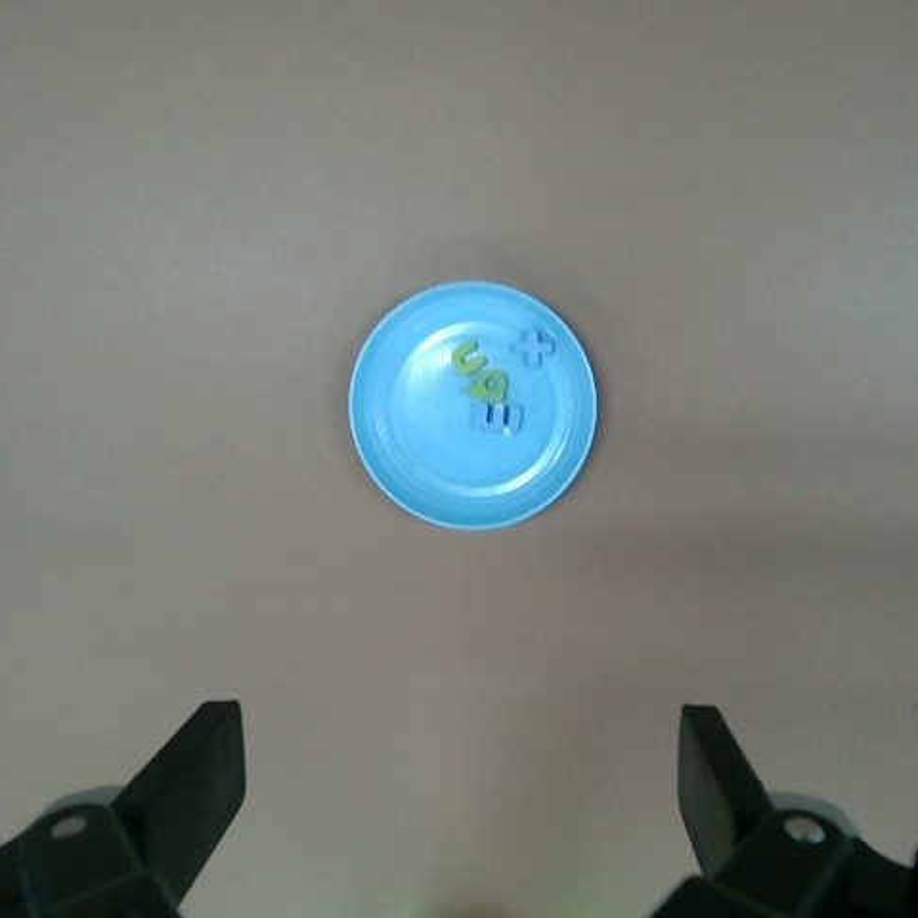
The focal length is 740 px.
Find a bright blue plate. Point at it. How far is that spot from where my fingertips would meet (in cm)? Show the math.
Where the fingertips would meet: at (460, 747), depth: about 16.4 cm
Bright blue plate: at (473, 402), depth: about 61.7 cm
Ahead = object depth - fingertip depth = 61.7 - 16.4 = 45.3 cm
Right of the fingertips: about -1.8 cm
Down from the fingertips: about -11.6 cm
Distance = sqrt(ahead^2 + right^2 + down^2) = sqrt(45.3^2 + (-1.8)^2 + (-11.6)^2) = 46.8 cm
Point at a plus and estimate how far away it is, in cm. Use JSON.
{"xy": [532, 345], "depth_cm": 60.6}
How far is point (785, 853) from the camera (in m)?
0.099
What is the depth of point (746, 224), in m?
0.595
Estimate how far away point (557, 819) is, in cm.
68.4
